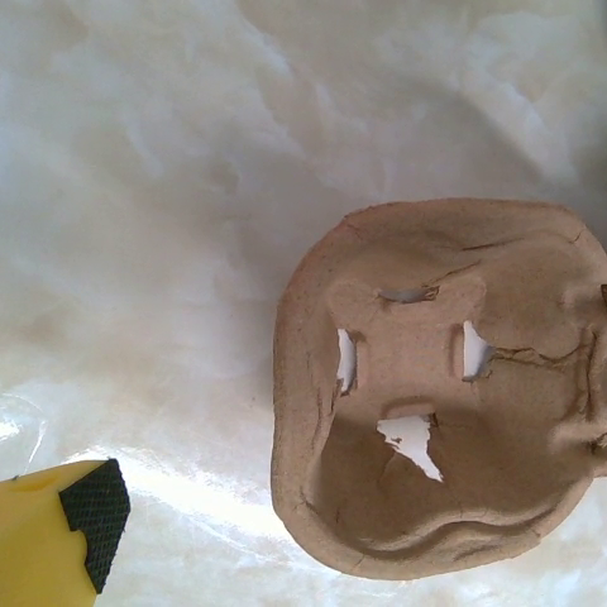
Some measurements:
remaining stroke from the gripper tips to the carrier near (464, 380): 8.4 cm.
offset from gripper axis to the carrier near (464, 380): Right: 3.5 cm, down: 3.3 cm.
